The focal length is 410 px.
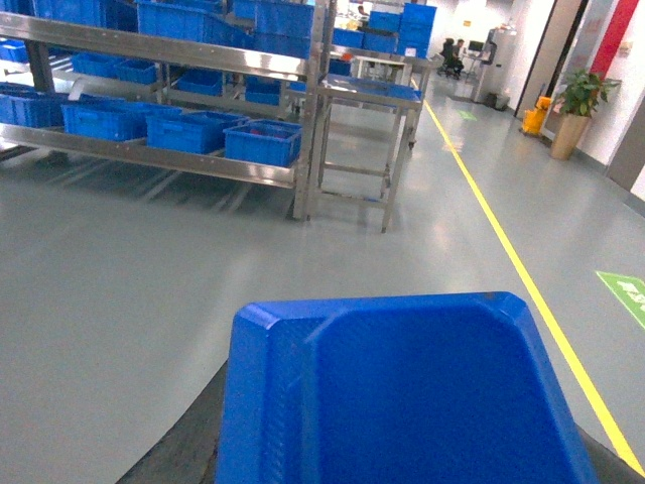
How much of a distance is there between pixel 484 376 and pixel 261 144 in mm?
2181

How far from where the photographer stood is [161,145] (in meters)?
2.186

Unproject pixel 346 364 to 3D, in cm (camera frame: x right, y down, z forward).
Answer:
(0.2, 1.7, 6.2)

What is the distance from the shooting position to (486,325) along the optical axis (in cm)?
6.3

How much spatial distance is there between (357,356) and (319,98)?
2266mm

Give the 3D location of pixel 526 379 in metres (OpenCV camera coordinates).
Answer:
(0.029, 0.019, 0.062)

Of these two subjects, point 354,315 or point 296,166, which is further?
point 296,166

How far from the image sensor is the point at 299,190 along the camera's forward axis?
2355 millimetres

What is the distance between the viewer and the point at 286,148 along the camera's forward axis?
7.008 feet

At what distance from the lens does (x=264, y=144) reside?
212.8cm

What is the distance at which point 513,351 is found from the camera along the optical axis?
0.063 metres

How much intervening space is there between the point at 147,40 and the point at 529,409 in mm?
2285

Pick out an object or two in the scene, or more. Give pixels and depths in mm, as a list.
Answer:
- bins [263, 141]: 2119 mm

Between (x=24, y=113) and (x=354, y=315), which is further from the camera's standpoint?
(x=24, y=113)

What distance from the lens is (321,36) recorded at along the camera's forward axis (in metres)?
1.936

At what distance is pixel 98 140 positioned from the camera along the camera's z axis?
6.976 feet

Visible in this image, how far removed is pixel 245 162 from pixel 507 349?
2.203m
